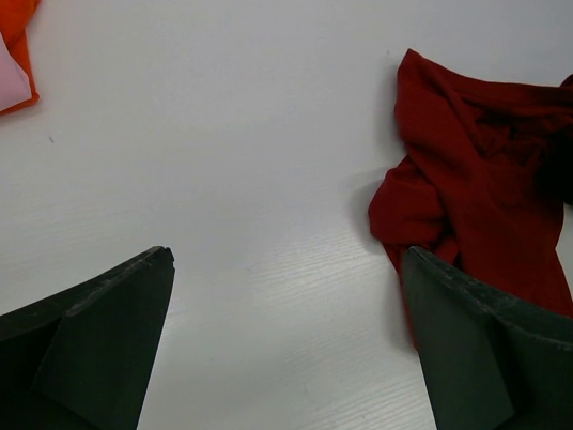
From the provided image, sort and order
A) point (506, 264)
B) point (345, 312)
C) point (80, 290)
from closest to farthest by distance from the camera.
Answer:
point (80, 290)
point (345, 312)
point (506, 264)

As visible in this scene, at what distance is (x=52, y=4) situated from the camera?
39.3cm

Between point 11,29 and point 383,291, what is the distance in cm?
39.6

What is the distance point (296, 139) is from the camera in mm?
414

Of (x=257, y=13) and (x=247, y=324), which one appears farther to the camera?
(x=257, y=13)

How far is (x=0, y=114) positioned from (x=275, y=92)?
0.788ft

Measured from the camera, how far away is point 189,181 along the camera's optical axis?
0.37 metres

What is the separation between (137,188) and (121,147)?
4.1 centimetres

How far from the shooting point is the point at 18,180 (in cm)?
33.9

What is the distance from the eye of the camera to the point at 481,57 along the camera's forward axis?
520 mm

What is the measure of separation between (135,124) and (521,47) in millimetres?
506

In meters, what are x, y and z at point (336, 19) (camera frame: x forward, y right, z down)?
(0.476, 0.058, -0.226)

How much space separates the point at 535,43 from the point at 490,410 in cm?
62.9

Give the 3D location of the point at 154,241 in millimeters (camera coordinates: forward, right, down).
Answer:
(351, -109, 22)

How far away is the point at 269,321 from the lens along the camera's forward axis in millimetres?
354

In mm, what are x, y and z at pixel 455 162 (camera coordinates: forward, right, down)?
(395, 163, -51)

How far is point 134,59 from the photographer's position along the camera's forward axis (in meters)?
0.40

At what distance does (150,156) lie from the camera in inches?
14.63

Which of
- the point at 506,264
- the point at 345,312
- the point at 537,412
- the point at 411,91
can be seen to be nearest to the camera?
the point at 537,412

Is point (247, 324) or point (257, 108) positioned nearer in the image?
point (247, 324)

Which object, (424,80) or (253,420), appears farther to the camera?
(424,80)

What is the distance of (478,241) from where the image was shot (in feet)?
1.28

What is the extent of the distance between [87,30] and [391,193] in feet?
1.06
